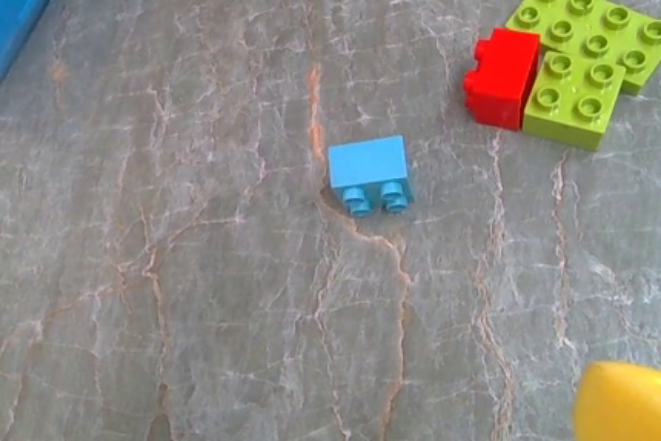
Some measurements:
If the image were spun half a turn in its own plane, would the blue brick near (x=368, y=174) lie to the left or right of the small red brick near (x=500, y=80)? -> right
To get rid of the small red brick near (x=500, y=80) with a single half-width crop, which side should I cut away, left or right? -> right
